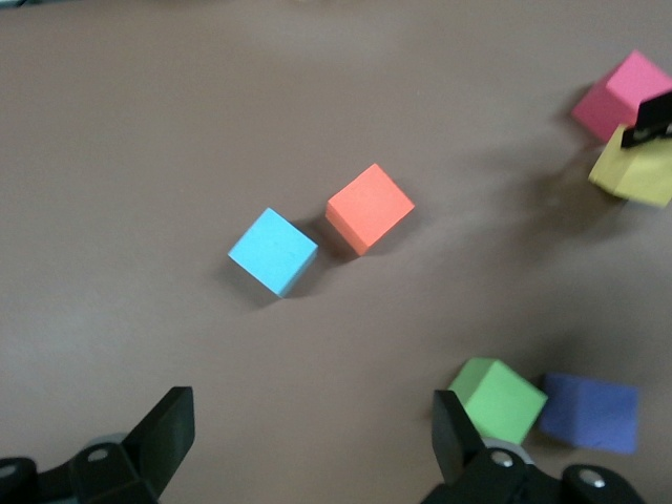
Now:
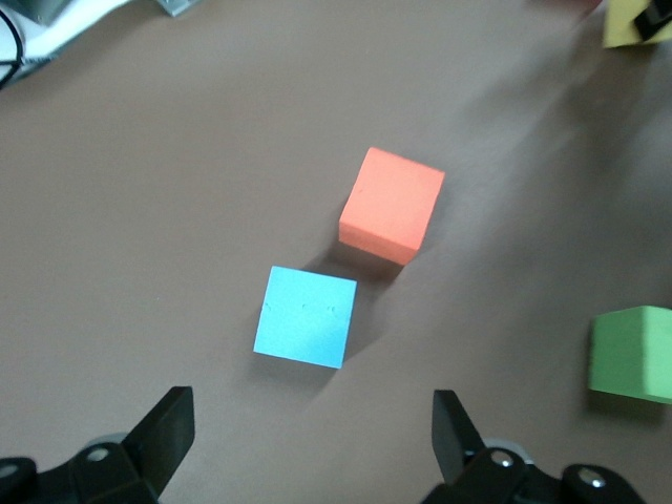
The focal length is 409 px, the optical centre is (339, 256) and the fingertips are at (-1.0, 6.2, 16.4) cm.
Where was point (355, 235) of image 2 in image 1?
[335, 217]
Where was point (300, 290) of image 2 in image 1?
[278, 232]
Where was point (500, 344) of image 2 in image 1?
[396, 342]
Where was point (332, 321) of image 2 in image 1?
[288, 262]
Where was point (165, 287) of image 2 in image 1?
[190, 185]
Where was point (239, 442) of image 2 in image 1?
[188, 314]
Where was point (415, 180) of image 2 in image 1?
[392, 200]
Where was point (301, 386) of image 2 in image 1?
[249, 299]
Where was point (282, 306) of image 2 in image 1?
[261, 236]
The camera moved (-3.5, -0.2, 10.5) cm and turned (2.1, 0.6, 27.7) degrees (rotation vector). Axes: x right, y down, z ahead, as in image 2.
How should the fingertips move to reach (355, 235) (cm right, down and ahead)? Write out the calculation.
Same point in image 1: (335, 217)
Lens distortion: small
With the camera's turn undone = (335, 217) rotated by (-2.1, -0.6, -27.7) degrees = (317, 239)
Shift in x = 317 - 355 = -38 px
Pixels from centre = 317 - 339 = -22 px
Depth = (focal length · move right - pixels from centre · move ahead) / shift = (409 · (-3.5) - (-22) · 10.5) / (-38) = (-1431.5 - (-231)) / (-38) = -1200.5 / (-38) = 31.6 cm
Right of the camera = (x - centre x) · depth / focal length = (355 - 339) · 31.6 / 409 = 1.2 cm
Down from the camera = (y - centre y) · depth / focal length = (235 - 256) · 31.6 / 409 = -1.6 cm
Offset = (right, down, depth) - fingertips = (1.2, -1.6, 31.6) - (-1.0, 6.2, 16.4) = (2.2, -7.8, 15.2) cm
Would the fingertips close on that exact spot? no
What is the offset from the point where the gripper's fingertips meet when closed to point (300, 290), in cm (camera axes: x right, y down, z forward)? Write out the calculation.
Same point in image 1: (278, 232)
Lens distortion: small
With the camera's turn undone = (278, 232) rotated by (-2.1, -0.6, -27.7) degrees = (273, 279)
Shift in x = 273 - 300 = -27 px
Pixels from centre = 273 - 339 = -66 px
Depth = (focal length · move right - pixels from centre · move ahead) / shift = (409 · (-3.5) - (-66) · 10.5) / (-27) = (-1431.5 - (-693)) / (-27) = -738.5 / (-27) = 27.4 cm
Right of the camera = (x - centre x) · depth / focal length = (300 - 339) · 27.4 / 409 = -2.6 cm
Down from the camera = (y - centre y) · depth / focal length = (290 - 256) · 27.4 / 409 = 2.3 cm
Offset = (right, down, depth) - fingertips = (-2.6, 2.3, 27.4) - (-1.0, 6.2, 16.4) = (-1.6, -3.9, 11.0) cm
Would the fingertips close on that exact spot? no
